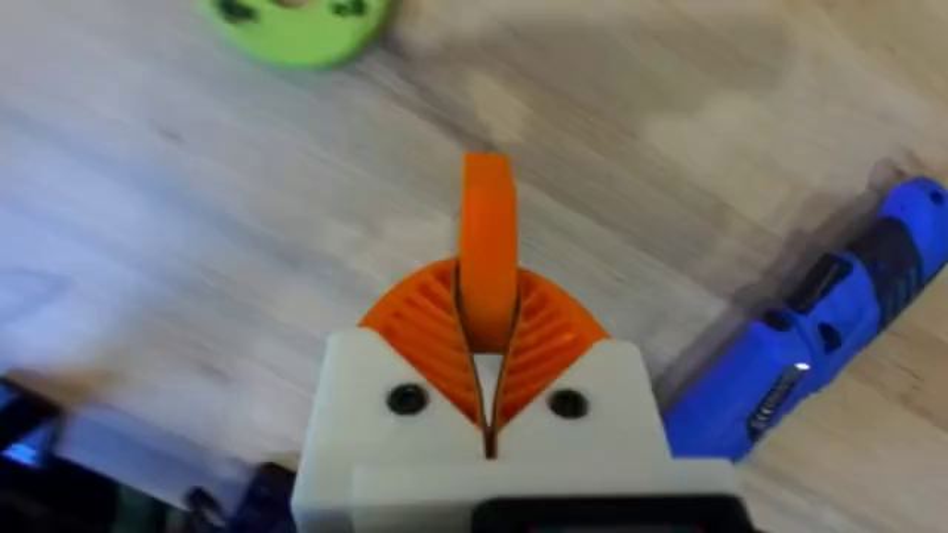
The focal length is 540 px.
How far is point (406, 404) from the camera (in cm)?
14.0
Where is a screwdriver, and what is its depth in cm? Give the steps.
Pixel: (830, 320)
Endpoints: (786, 296), (848, 362)
Size in the image = sqrt((848 - 786)^2 + (362 - 296)^2) = 91 px
Physical size: about 4.8 cm
Distance from the camera = focal length * physical size / size in the image = 540 * 4.8 / 91 = 28.5 cm
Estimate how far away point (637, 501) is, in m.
0.10
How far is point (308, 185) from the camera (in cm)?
29.8
